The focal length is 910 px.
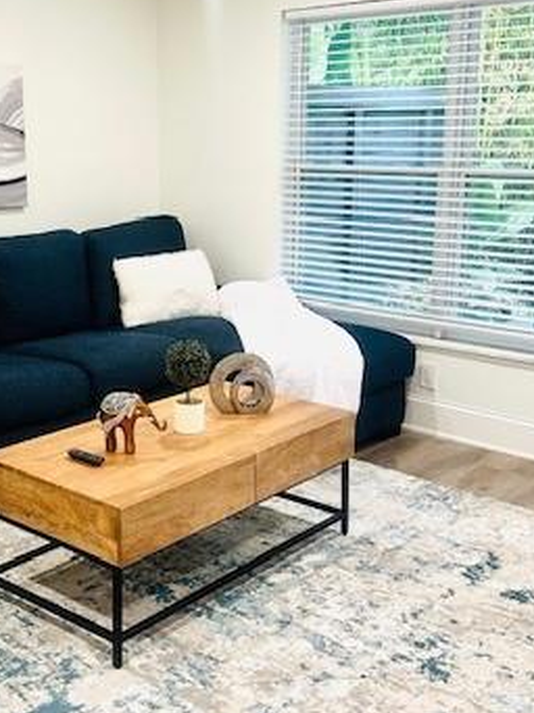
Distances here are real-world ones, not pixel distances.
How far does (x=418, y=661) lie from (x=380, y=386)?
1.85 meters

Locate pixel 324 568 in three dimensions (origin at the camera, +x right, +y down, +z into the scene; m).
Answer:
(0.19, 0.71, 3.15)

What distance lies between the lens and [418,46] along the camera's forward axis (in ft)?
14.4

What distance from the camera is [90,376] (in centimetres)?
387

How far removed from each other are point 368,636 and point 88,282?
2.52 m

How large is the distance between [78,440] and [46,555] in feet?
1.58

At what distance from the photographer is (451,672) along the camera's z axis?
8.46 feet

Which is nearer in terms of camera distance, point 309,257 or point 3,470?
point 3,470

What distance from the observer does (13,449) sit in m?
2.83

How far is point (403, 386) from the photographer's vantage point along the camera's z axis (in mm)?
4563

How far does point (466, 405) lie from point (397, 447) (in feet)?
1.30

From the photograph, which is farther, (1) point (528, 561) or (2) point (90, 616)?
(1) point (528, 561)

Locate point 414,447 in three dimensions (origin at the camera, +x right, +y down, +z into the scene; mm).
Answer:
(690, 425, 4429)

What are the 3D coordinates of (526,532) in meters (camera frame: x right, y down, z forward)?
(0.95, 0.65, 3.51)

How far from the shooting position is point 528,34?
4.01 metres

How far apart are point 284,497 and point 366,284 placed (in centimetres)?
160

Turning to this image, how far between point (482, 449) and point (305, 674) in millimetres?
2138

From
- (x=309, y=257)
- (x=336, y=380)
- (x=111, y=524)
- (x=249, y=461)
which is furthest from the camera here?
(x=309, y=257)

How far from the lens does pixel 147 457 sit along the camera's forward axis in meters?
2.80

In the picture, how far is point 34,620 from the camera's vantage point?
8.95ft

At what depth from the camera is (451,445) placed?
4.47 metres

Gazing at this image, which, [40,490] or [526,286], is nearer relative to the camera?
[40,490]

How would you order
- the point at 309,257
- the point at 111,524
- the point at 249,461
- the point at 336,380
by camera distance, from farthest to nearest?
the point at 309,257 > the point at 336,380 > the point at 249,461 > the point at 111,524
